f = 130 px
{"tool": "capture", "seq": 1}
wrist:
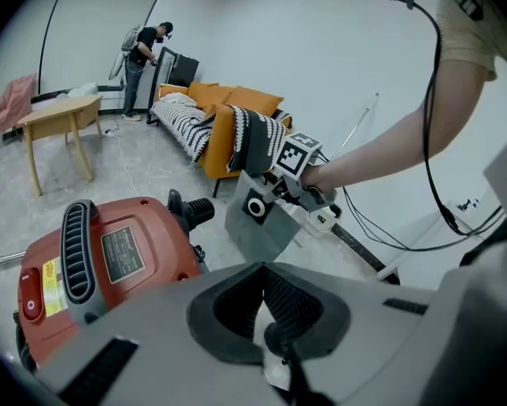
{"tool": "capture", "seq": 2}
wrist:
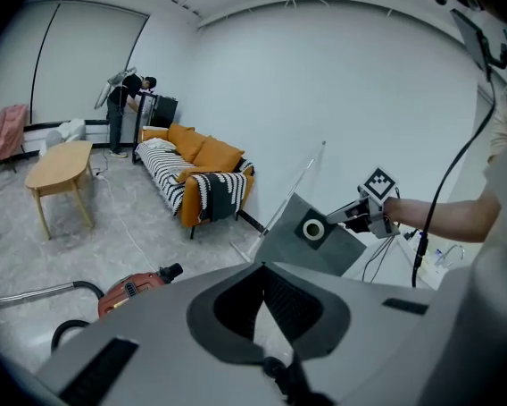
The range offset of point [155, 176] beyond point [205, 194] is 9.2 inches.
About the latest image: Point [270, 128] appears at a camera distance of 46.1 inches.
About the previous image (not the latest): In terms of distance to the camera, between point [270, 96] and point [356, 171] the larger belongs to point [270, 96].
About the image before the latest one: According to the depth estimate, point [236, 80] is 49.2 inches from the camera.
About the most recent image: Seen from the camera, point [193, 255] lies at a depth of 37.8 inches.
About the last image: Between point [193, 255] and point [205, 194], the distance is 19.1 inches.
